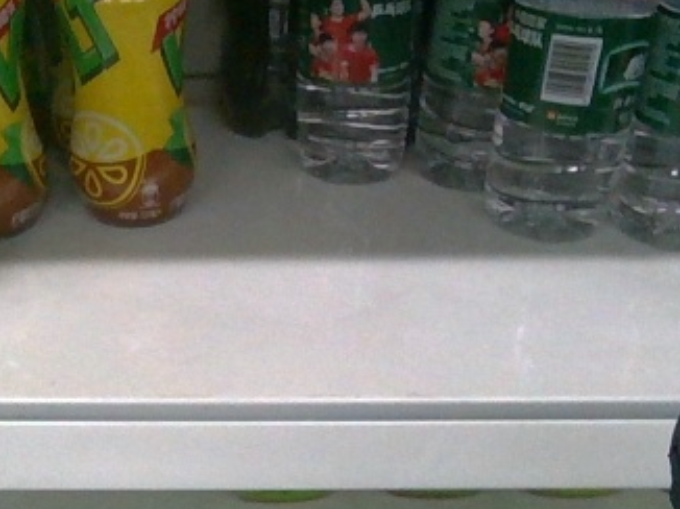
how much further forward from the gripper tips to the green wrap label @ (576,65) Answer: 30.3 cm
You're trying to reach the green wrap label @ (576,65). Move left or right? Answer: right
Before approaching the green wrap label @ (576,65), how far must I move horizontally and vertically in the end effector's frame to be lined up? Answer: right: 14.3 cm, then down: 4.2 cm
